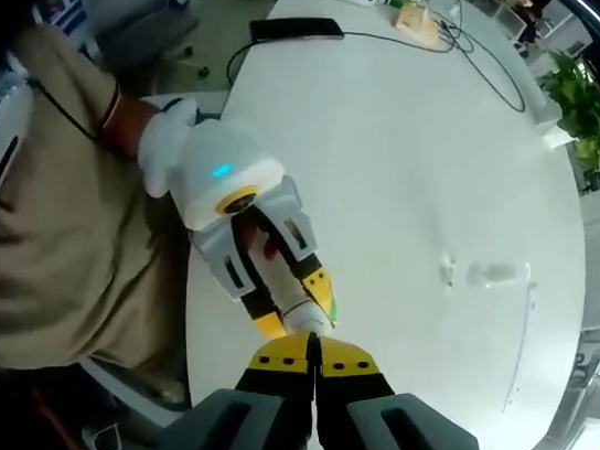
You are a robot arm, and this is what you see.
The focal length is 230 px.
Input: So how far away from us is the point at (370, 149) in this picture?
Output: Roughly 27.7 cm.
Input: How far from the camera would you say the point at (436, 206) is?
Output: Roughly 27.5 cm.
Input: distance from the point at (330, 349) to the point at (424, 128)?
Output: Roughly 33.9 cm.
